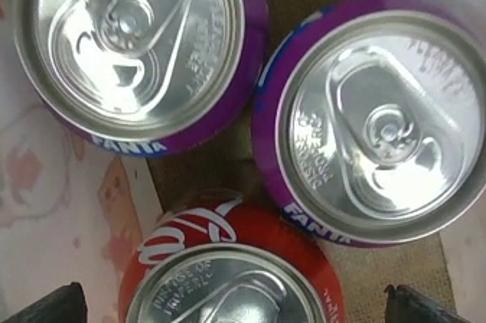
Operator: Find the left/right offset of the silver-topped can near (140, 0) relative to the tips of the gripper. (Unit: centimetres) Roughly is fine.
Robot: Left: 2 cm.
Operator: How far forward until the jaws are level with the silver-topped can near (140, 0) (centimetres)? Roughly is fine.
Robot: 4 cm.
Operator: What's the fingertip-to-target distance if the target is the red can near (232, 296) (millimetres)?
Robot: 5 mm.
